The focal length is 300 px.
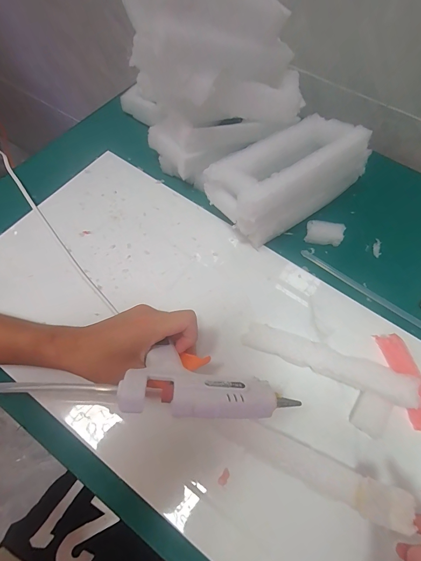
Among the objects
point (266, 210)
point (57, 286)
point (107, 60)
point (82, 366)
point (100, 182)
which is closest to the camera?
point (82, 366)

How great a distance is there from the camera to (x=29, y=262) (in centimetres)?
37.5

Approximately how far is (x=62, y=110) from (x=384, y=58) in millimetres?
1199

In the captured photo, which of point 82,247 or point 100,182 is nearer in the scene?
point 82,247

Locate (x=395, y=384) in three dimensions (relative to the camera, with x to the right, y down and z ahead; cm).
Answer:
(18.4, 10.3, 30.3)

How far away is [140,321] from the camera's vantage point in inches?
11.11

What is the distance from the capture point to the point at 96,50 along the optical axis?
930 mm

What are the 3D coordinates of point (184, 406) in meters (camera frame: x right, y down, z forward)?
(-0.019, 0.092, 0.223)

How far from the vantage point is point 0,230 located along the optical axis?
40.1 centimetres

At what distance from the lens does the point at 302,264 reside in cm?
40.2

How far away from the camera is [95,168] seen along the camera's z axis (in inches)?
17.82

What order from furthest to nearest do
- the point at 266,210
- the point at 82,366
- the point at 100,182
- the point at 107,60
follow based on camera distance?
the point at 107,60 → the point at 100,182 → the point at 266,210 → the point at 82,366

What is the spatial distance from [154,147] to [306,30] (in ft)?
1.005

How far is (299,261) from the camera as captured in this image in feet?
1.324

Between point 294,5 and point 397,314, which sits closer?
point 397,314

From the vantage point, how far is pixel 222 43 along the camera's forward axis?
0.317m

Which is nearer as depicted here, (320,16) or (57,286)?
(57,286)

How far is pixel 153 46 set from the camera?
10.97 inches

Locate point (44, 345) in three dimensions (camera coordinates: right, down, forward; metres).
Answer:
(-0.150, 0.059, 0.276)

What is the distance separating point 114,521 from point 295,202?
452 mm

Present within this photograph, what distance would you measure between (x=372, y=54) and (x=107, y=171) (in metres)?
0.444

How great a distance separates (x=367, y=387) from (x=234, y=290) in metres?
0.174

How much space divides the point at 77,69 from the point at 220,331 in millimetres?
1111
